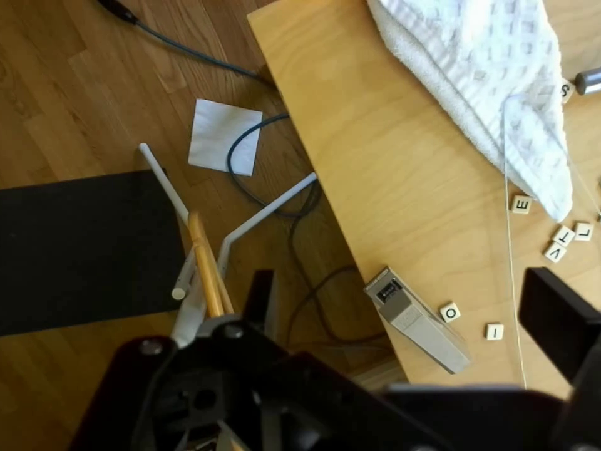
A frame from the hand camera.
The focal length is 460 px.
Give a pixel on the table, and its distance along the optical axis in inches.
column 349, row 137, 17.4 inches
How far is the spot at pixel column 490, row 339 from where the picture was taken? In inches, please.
21.0 inches.
